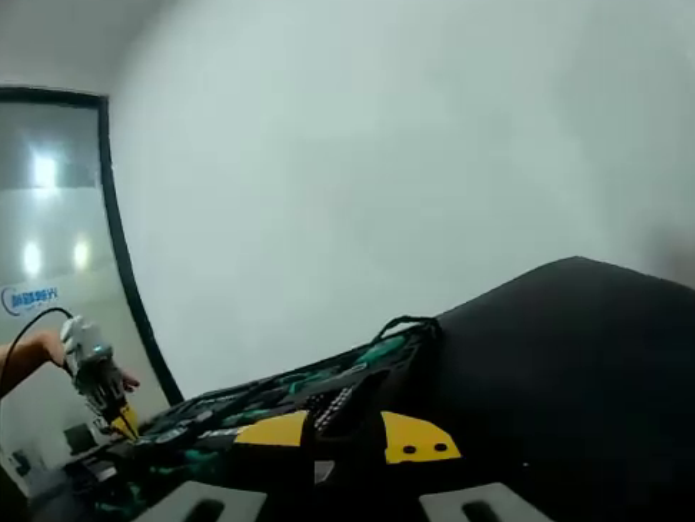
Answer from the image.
What's the camera depth reading for point (189, 209)?
A. 2.935 meters
B. 1.524 meters
C. 0.411 meters
D. 0.791 meters
Answer: D
Tell me the depth offset from point (358, 329) to point (180, 238).
A. 0.061 meters
B. 0.110 meters
C. 0.199 meters
D. 0.033 meters
Answer: C
Determine whether point (198, 223) is positioned at a distance of less than 1.5 meters from the camera.
A. Yes
B. No
Answer: A
Quick one: depth of point (375, 83)?
A. 0.544 meters
B. 0.113 meters
C. 0.052 meters
D. 0.248 meters
Answer: A
Check whether point (96, 229) lies at a greater depth than point (281, 129).
A. No
B. Yes
Answer: B
Point (358, 329) and point (189, 209): distance?
A. 0.595 meters
B. 0.873 meters
C. 1.282 meters
Answer: A
Compute the norm of the vector from point (281, 129) to point (198, 223).
A. 0.361 meters
B. 0.181 meters
Answer: A
What is the Euclidean distance between point (96, 229) and point (180, 238)?
A. 0.874 meters
B. 0.528 meters
Answer: B
